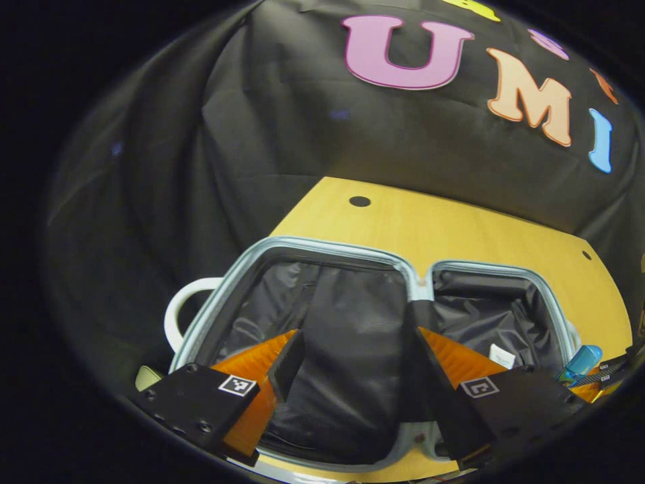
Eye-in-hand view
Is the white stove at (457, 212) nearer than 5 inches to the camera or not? This photo doesn't show any white stove.
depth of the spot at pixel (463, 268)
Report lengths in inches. 9.9 inches
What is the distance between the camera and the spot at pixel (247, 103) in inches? 20.0 inches
